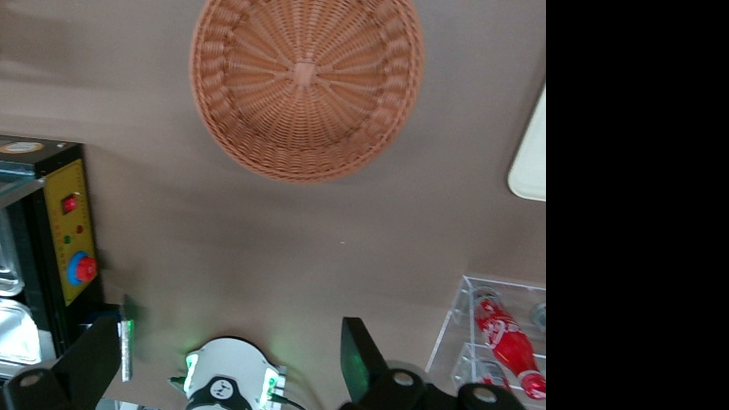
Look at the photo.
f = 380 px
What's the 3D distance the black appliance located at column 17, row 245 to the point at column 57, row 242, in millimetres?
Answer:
56 millimeters
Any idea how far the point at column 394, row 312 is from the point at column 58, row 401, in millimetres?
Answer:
655 millimeters
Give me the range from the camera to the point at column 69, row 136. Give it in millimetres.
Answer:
611 millimeters
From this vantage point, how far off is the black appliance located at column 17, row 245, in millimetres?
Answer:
552 millimeters
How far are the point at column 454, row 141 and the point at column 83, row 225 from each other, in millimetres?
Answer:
604 millimeters
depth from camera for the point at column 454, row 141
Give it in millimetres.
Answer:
543 millimeters
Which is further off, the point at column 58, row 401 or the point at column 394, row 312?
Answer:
the point at column 394, row 312
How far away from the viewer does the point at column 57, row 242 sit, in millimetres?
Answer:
570 millimeters
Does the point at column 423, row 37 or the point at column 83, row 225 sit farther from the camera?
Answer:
the point at column 83, row 225
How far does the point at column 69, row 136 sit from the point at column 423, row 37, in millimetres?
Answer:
556 millimeters
